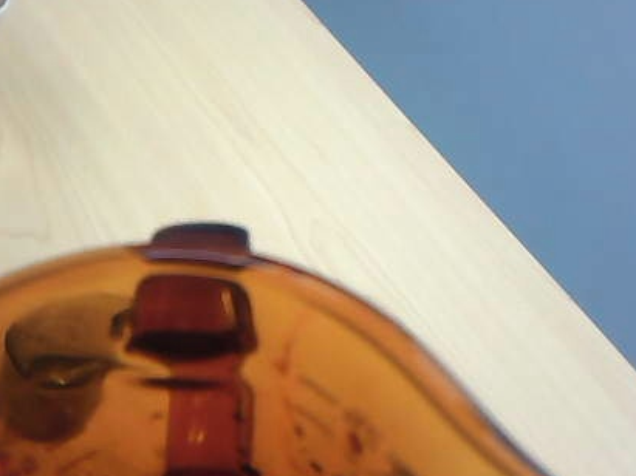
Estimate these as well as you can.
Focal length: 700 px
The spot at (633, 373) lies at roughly fifty-eight centimetres from the camera.
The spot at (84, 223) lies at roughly forty-one centimetres from the camera.
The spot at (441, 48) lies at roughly sixty-seven centimetres from the camera.
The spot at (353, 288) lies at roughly forty-eight centimetres from the camera.
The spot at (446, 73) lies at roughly sixty-seven centimetres from the camera.
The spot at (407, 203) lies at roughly fifty-eight centimetres from the camera.
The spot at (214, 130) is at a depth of fifty-two centimetres.
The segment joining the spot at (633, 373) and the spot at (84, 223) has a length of forty-three centimetres.
